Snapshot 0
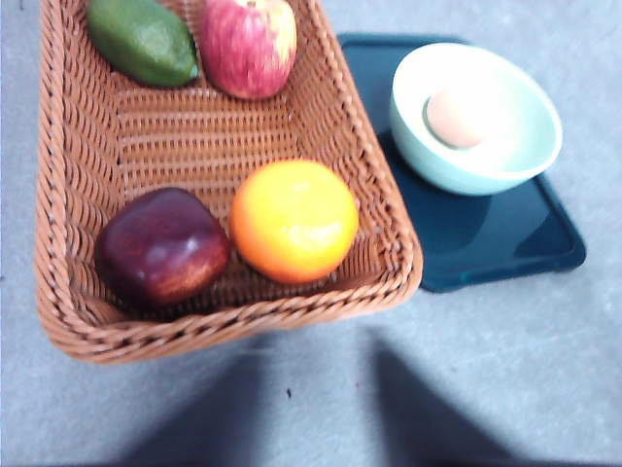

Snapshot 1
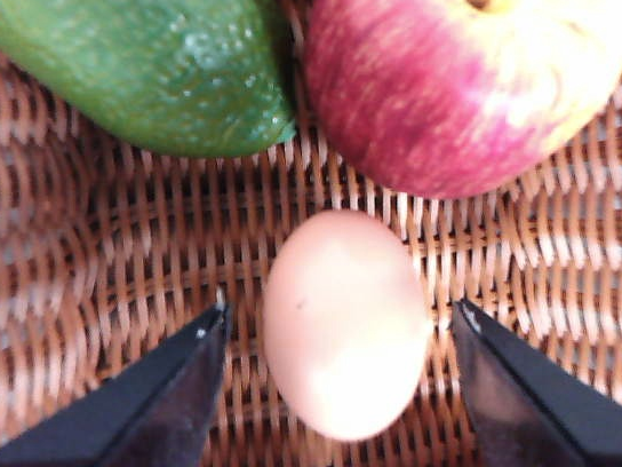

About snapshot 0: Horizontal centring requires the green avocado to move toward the right.
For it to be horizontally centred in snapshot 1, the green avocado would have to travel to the right.
